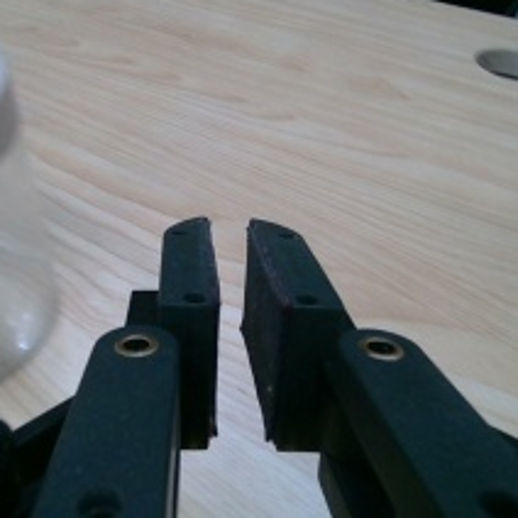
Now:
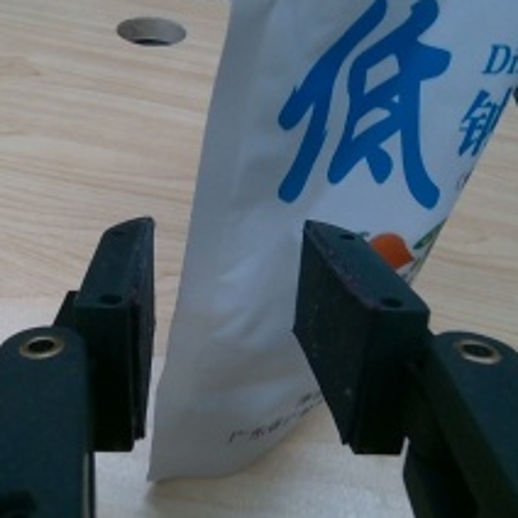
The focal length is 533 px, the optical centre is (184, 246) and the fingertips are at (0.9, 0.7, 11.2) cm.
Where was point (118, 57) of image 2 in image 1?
[485, 90]
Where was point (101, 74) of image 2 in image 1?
[471, 106]
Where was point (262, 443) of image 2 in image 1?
out of view
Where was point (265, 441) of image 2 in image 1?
out of view
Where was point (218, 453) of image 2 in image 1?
out of view
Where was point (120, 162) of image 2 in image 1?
out of view
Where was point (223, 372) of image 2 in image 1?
out of view
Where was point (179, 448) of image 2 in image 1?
out of view
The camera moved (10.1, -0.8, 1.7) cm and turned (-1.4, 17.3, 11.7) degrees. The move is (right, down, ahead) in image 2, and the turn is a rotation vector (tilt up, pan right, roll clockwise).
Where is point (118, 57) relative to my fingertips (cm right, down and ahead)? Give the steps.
In image 1: (485, 90)
Lens distortion: small
Corrected for the turn = (485, 90) rotated by (1.4, -17.3, -11.7) degrees = (267, 55)
Disparity in x = 267 − 118 = 149 px
Pixels from centre = 267 − 184 = 83 px
Depth = (focal length × move right − pixels from centre × move ahead) ÷ disparity = (533 × 10.1 − 83 × 1.7) ÷ 149 = (5383.3 − 141.1) ÷ 149 = 5242.2 ÷ 149 = 35.2 cm
Right of the camera = (x − centre x) × depth ÷ focal length = (118 − 184) × 35.2 ÷ 533 = -4.4 cm
Down from the camera = (y − centre y) × depth ÷ focal length = (57 − 246) × 35.2 ÷ 533 = -12.5 cm
Offset = (right, down, depth) − fingertips = (-4.4, -12.5, 35.2) − (0.9, 0.7, 11.2) = (-5.3, -13.2, 24.0) cm
Would the fingertips close on that exact spot? no
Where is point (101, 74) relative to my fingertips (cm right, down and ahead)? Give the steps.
In image 1: (471, 106)
Lens distortion: small
Corrected for the turn = (471, 106) rotated by (1.4, -17.3, -11.7) degrees = (259, 71)
Disparity in x = 259 − 101 = 158 px
Pixels from centre = 259 − 184 = 75 px
Depth = (focal length × move right − pixels from centre × move ahead) ÷ disparity = (533 × 10.1 − 75 × 1.7) ÷ 158 = (5383.3 − 127.5) ÷ 158 = 5255.8 ÷ 158 = 33.3 cm
Right of the camera = (x − centre x) × depth ÷ focal length = (101 − 184) × 33.3 ÷ 533 = -5.2 cm
Down from the camera = (y − centre y) × depth ÷ focal length = (74 − 246) × 33.3 ÷ 533 = -10.7 cm
Offset = (right, down, depth) − fingertips = (-5.2, -10.7, 33.3) − (0.9, 0.7, 11.2) = (-6.1, -11.4, 22.1) cm
Would the fingertips close on that exact spot? no
